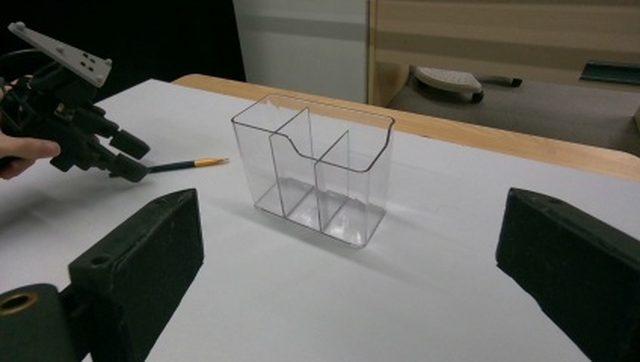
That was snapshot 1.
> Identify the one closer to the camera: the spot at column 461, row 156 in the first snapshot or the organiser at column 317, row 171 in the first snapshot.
the organiser at column 317, row 171 in the first snapshot
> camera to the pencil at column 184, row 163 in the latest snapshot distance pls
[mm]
402 millimeters
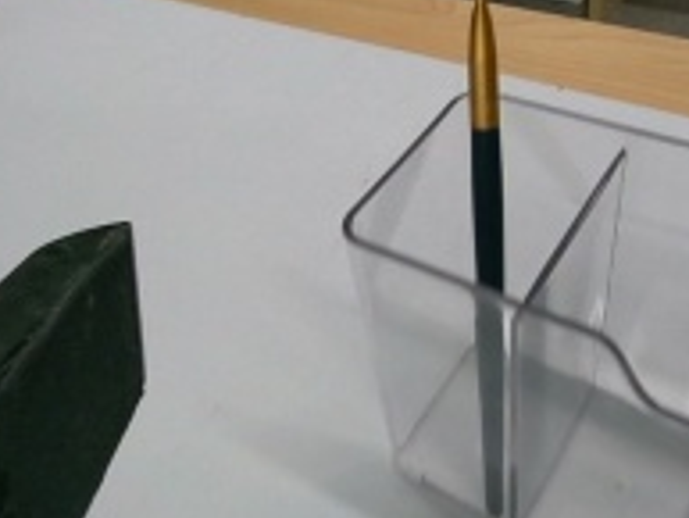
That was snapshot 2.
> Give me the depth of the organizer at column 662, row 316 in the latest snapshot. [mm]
205 millimeters
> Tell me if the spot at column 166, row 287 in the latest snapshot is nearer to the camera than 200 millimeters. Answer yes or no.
no
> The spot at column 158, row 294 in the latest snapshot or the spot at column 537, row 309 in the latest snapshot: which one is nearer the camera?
the spot at column 537, row 309 in the latest snapshot
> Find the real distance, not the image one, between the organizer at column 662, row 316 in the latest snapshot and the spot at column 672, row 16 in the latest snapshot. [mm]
1464 millimeters
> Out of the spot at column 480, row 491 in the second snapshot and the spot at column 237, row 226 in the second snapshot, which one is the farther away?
the spot at column 237, row 226 in the second snapshot
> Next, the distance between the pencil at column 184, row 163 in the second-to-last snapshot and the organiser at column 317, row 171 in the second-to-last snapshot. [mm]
220 millimeters
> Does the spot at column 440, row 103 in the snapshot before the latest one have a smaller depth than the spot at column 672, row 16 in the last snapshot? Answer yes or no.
no
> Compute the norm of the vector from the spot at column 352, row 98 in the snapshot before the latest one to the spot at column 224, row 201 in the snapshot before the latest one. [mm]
1371 millimeters
